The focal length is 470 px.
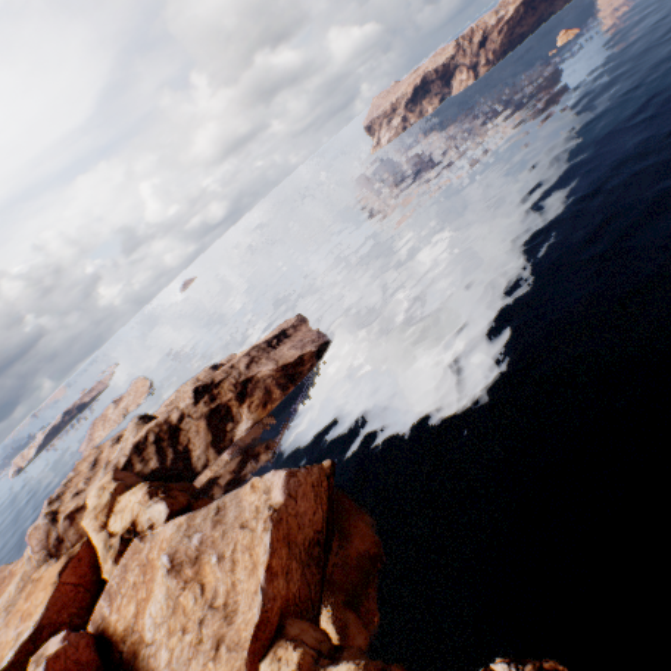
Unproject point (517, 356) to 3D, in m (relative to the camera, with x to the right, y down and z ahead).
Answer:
(17.45, 1.97, 43.76)

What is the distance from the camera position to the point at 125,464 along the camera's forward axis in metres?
78.5

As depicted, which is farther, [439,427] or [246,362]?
[246,362]

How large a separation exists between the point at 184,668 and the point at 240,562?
25.6 feet

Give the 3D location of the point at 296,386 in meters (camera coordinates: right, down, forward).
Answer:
(-5.71, 7.61, 75.95)

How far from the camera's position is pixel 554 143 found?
72.0m

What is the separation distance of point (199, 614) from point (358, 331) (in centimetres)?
4190

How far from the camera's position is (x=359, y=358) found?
6716 cm

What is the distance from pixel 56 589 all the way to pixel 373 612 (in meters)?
42.7

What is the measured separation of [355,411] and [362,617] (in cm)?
2402

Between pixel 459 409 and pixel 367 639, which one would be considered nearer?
pixel 367 639

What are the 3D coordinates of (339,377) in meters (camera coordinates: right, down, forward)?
(0.82, 5.63, 67.43)

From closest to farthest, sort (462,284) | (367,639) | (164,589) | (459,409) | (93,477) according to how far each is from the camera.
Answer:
(367,639), (459,409), (164,589), (462,284), (93,477)

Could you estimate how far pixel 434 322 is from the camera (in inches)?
2329

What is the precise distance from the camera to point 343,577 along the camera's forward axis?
41.2m

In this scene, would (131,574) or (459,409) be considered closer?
(459,409)

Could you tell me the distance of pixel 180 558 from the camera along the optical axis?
46095 mm

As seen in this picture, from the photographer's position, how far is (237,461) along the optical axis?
71.7m

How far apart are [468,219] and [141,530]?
63.2 metres

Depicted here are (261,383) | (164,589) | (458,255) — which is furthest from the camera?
(261,383)

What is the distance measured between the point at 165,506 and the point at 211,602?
24.5 meters

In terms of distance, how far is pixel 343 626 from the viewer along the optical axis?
37.9 meters

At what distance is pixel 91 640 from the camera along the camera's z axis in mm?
51148
